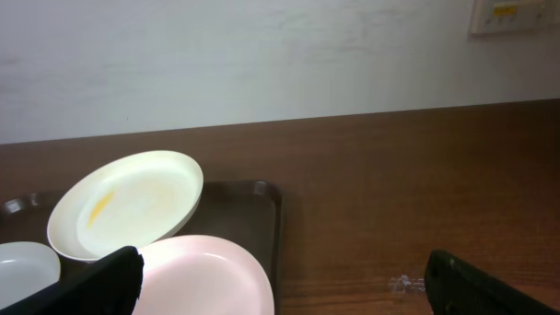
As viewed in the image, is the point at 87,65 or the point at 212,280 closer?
the point at 212,280

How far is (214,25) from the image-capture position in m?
0.526

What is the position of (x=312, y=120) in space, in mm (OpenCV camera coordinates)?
(66, -75, 603)

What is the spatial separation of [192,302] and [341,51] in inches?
18.39

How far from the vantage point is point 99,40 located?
542mm

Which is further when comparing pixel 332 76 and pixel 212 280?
pixel 332 76

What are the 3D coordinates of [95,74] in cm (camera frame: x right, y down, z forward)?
(-35.8, -16.2, 57.6)

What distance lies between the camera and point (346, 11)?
510 millimetres

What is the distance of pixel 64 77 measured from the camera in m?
0.581

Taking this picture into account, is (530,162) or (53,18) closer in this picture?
(530,162)

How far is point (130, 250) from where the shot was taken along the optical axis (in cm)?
9.1

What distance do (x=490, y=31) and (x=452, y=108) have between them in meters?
0.146

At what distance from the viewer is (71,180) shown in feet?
1.594

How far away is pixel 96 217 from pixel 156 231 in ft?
0.302

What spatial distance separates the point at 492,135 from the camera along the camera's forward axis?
482 millimetres

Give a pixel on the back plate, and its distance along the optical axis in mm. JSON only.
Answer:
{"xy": [129, 203], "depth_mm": 407}

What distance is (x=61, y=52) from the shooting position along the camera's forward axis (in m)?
0.556

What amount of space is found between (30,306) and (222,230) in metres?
0.300
